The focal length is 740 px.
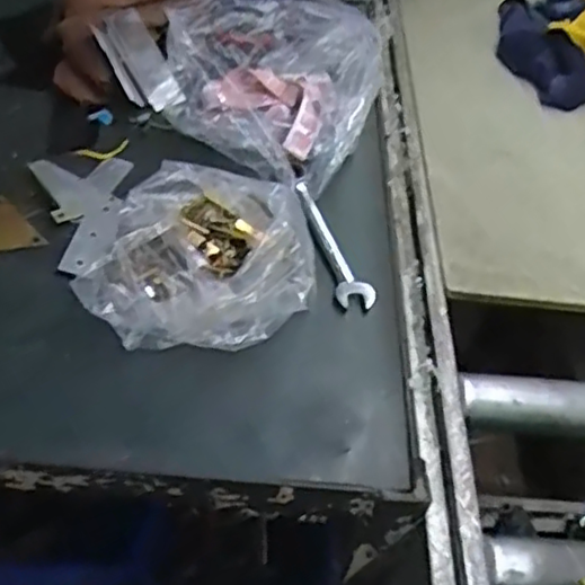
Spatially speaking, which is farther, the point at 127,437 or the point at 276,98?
the point at 276,98

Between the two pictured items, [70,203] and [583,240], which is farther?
[583,240]

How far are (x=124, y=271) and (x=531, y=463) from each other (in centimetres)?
74.4

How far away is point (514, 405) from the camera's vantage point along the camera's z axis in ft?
2.073

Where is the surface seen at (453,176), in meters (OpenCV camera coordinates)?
(0.178, -0.128, 0.821)

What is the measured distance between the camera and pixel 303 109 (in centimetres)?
73.8

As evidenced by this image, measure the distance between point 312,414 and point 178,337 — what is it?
0.398 ft

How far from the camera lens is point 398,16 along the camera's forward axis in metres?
1.030

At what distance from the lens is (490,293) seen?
0.696 m

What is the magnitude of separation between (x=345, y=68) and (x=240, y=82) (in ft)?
0.359

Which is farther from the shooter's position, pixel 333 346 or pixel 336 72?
pixel 336 72

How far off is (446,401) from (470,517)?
3.84 inches

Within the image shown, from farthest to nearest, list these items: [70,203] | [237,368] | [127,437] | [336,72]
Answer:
1. [336,72]
2. [70,203]
3. [237,368]
4. [127,437]

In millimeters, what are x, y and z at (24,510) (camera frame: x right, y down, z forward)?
(-294, 239, 800)

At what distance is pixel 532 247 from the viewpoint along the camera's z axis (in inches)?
29.42

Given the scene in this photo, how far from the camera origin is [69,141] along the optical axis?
741mm

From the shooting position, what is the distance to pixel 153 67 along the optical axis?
0.807m

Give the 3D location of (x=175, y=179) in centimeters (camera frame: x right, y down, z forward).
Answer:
(-10.4, -10.0, 64.8)

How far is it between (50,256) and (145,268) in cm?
9.4

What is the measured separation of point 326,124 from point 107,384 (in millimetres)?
347

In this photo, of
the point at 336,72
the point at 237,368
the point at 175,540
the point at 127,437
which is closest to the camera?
the point at 127,437

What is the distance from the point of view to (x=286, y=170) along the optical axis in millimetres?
727

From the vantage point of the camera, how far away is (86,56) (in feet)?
2.601
